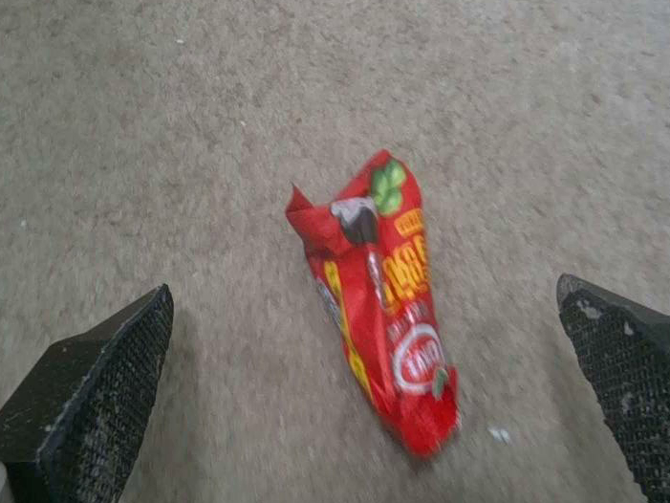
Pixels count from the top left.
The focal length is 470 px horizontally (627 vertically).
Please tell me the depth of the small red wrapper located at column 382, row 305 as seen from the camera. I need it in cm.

Estimated at 12.1 cm.

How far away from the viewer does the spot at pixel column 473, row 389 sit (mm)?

Depth: 133 mm.

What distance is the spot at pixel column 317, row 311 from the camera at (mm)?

I'd say 138 mm.

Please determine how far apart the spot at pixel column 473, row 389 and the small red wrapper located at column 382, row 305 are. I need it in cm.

roughly 3.5 cm

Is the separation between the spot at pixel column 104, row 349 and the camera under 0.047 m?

no

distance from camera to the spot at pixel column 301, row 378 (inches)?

5.1 in or so.

